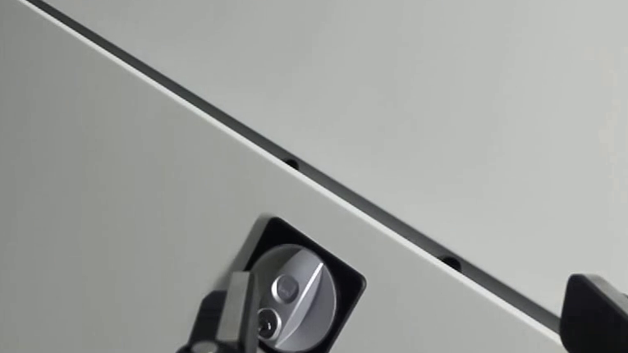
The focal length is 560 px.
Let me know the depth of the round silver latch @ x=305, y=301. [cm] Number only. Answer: 36.8
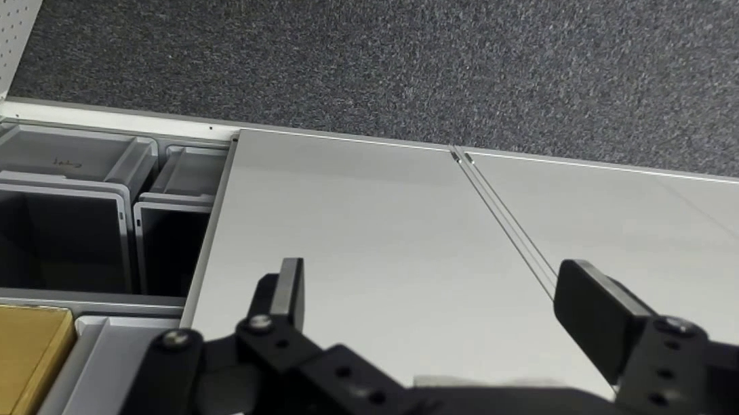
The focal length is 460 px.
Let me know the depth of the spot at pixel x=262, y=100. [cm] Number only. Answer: 132.3
